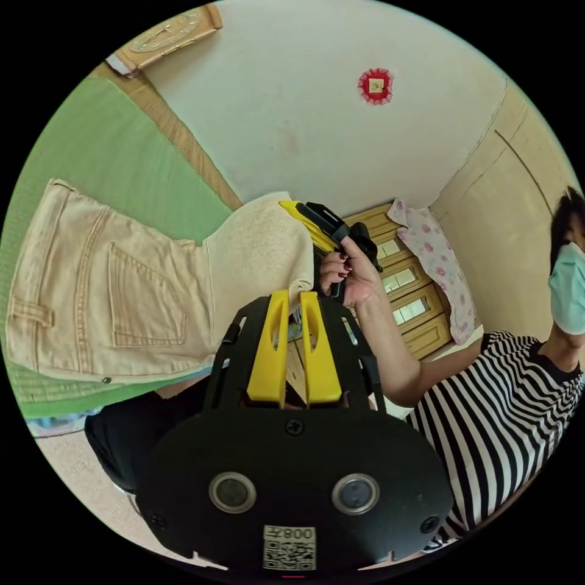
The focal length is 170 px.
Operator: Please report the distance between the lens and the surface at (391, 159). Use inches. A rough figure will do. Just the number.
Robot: 45
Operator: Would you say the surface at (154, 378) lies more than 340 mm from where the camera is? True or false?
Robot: False
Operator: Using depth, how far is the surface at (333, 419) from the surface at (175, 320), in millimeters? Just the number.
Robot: 322
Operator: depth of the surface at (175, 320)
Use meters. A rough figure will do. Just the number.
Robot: 0.27
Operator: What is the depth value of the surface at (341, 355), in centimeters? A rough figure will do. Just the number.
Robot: 8
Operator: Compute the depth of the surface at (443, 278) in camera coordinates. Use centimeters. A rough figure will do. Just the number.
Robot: 171
